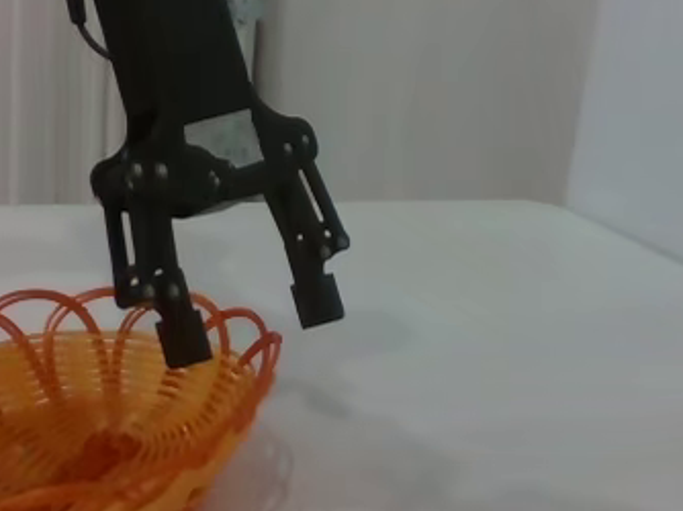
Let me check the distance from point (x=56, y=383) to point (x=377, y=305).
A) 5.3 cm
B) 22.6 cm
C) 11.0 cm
B) 22.6 cm
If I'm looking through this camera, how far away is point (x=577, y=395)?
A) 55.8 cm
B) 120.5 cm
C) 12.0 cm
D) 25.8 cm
A) 55.8 cm
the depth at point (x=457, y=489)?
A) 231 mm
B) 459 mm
B) 459 mm
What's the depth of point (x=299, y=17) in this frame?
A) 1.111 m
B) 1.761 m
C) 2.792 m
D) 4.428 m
B) 1.761 m
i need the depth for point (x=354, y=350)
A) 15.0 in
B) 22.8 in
B) 22.8 in
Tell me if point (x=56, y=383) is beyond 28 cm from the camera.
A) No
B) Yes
B) Yes
